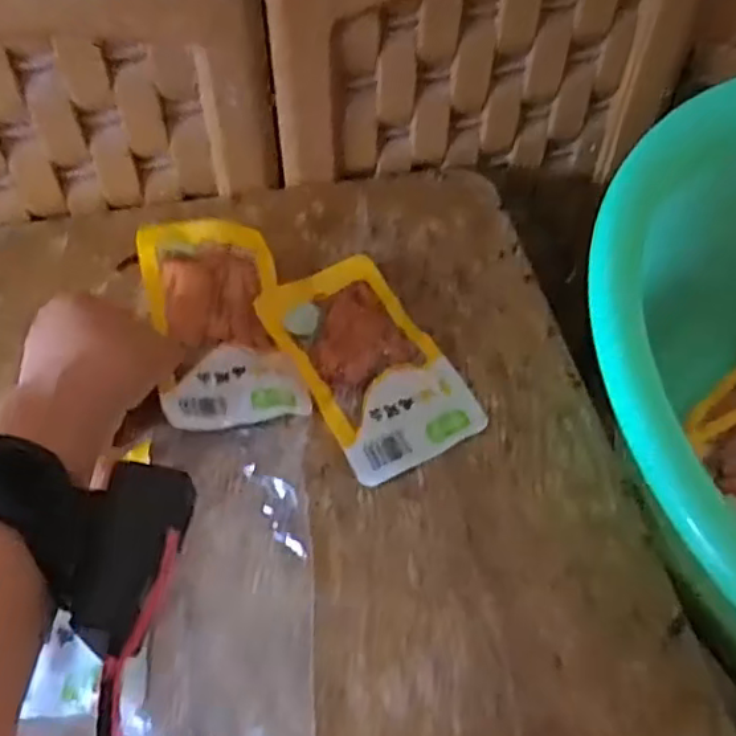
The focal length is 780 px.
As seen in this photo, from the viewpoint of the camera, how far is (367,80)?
1.662ft

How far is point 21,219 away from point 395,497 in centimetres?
32.9

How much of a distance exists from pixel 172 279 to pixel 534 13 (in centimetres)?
28.1

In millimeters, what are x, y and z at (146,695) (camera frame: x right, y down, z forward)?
(-101, 149, 356)

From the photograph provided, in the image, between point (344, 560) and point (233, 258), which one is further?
point (233, 258)

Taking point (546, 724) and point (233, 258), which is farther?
point (233, 258)

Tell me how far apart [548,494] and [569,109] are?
296 millimetres

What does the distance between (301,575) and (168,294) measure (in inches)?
7.17

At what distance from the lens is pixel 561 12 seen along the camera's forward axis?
0.496 meters

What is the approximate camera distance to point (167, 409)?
420 mm

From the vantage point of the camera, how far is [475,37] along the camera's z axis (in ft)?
1.636

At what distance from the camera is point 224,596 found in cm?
38.2

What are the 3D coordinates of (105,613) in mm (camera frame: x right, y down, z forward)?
(-93, 87, 277)

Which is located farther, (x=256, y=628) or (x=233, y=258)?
(x=233, y=258)

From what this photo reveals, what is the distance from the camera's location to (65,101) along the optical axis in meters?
0.475

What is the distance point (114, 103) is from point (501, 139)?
0.883ft

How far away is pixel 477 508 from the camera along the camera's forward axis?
0.410m

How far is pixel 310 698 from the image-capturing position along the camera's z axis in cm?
35.5

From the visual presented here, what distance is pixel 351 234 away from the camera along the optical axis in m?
0.524

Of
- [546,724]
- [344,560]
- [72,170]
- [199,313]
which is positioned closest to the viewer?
[546,724]

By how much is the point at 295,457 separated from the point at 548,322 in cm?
18.0

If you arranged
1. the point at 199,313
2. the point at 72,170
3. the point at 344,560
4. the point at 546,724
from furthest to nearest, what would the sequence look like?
the point at 72,170 > the point at 199,313 > the point at 344,560 > the point at 546,724

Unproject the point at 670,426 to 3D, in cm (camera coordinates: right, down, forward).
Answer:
(14.2, 2.8, 36.7)
